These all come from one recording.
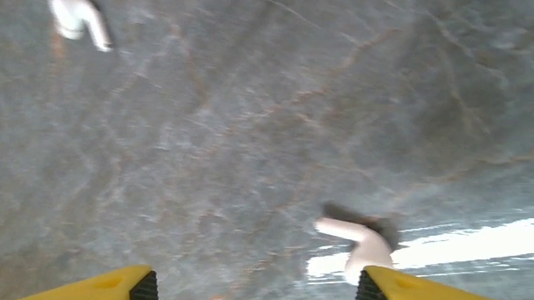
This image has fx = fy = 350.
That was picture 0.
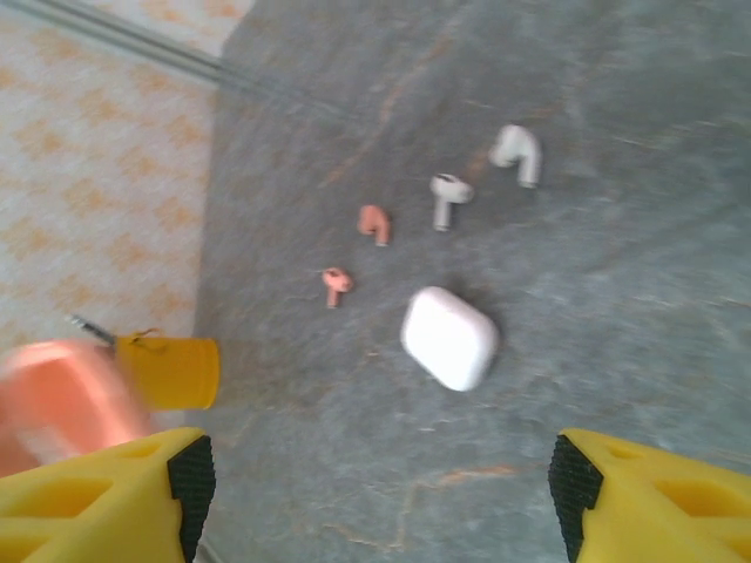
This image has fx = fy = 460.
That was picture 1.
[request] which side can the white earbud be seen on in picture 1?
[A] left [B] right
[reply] B
